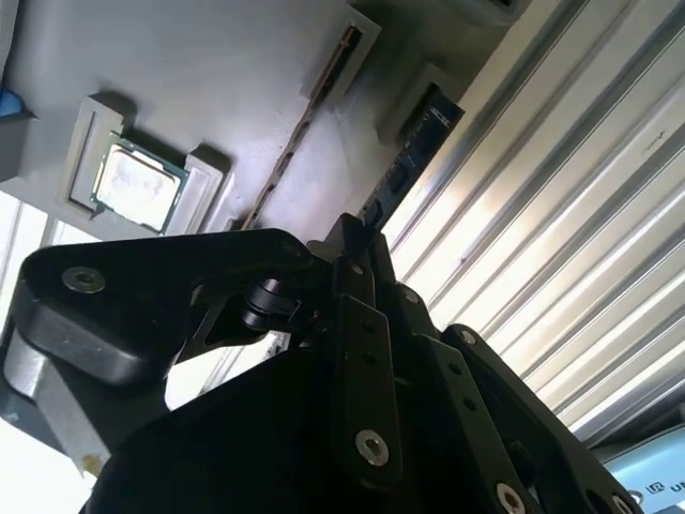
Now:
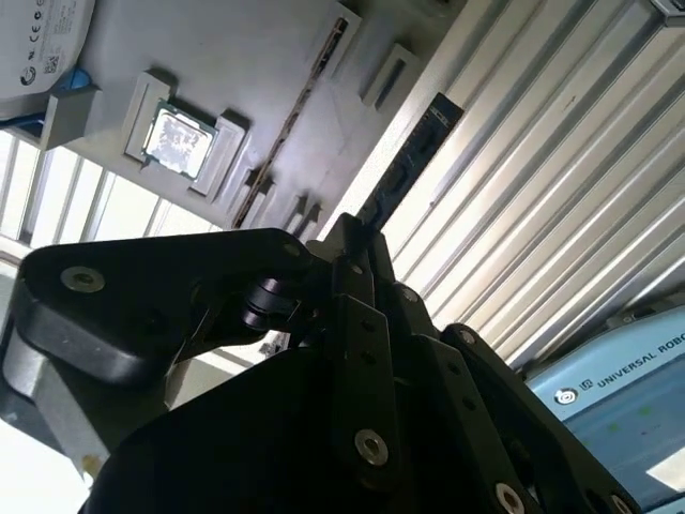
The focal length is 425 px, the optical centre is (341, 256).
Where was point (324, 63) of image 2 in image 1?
[328, 88]
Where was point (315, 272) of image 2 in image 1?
on the gripper
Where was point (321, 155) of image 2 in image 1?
[323, 204]
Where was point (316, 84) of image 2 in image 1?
[317, 114]
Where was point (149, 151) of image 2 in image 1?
[100, 197]
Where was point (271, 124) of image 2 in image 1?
[258, 164]
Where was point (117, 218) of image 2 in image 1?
hidden
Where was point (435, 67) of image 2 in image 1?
[475, 94]
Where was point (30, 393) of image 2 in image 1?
on the gripper
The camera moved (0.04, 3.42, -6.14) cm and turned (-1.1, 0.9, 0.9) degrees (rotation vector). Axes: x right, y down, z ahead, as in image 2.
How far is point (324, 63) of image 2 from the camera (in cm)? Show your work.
Same point in image 1: (328, 88)
Lens distortion: small
Without the rotation = (328, 88) rotated by (1.1, -0.9, -0.9) degrees = (318, 79)
Disparity in y = 79 - 63 = 16 px
Pixels from centre = 79 - 256 = -177 px
Depth = (focal length * move down - pixels from centre * move ahead) / disparity = (425 * 3.42 - (-177) * (-6.14)) / 16 = (1453.5 - 1086.78) / 16 = 366.72 / 16 = 22.9 cm
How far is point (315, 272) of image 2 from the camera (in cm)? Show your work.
Same point in image 1: it moves with the camera, so can't triangulate
Estimated depth: about 11.4 cm
